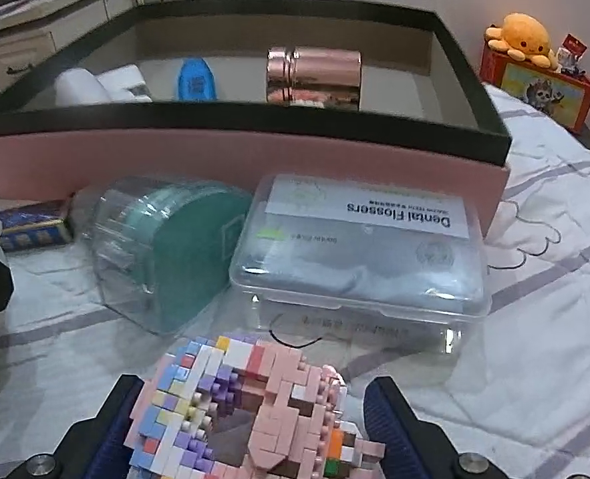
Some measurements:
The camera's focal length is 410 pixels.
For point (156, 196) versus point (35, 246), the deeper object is point (35, 246).
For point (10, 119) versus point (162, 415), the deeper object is point (10, 119).
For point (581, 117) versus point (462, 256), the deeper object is point (581, 117).
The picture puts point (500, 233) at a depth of 18.7 centimetres.
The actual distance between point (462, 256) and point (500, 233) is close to 6.5 centimetres.
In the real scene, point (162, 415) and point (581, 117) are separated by 126.8 centimetres, point to point.
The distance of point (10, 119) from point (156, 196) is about 11.2 centimetres.
